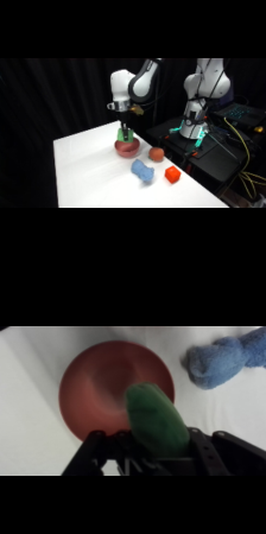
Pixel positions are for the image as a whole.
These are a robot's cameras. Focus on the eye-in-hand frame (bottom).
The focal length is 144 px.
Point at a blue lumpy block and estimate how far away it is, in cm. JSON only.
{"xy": [222, 363], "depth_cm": 23.1}
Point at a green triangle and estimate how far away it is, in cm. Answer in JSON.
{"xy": [157, 419], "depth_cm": 11.4}
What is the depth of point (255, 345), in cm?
22.5
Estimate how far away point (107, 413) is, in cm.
28.4
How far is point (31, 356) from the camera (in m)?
0.238
